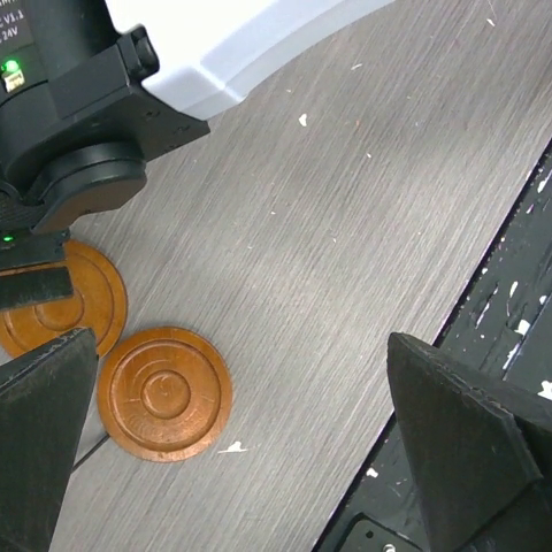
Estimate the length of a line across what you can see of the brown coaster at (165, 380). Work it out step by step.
Real size ~ 10.8 cm
Edges: (164, 328), (164, 461)
Size in pixels = 461 - 328 = 133 px
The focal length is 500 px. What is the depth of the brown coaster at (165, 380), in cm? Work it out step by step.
Depth = focal length * real size / size in pixels = 500 * 10.8 / 133 = 40.6 cm
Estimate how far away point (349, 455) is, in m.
0.418
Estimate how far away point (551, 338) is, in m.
0.421
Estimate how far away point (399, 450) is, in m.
0.418
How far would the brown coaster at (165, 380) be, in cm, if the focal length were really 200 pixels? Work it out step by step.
Depth = focal length * real size / size in pixels = 200 * 10.8 / 133 = 16.2 cm
